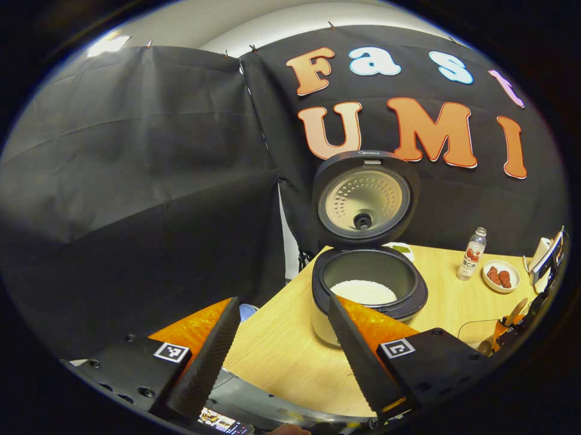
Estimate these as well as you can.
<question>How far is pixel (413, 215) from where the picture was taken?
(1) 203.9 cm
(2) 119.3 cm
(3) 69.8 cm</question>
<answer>3</answer>
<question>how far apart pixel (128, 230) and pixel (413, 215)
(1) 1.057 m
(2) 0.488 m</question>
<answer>1</answer>
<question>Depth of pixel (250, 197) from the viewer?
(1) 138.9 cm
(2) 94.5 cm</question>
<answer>2</answer>
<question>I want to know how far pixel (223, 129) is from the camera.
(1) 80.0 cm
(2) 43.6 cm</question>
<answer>1</answer>
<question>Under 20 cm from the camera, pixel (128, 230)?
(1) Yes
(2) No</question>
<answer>2</answer>
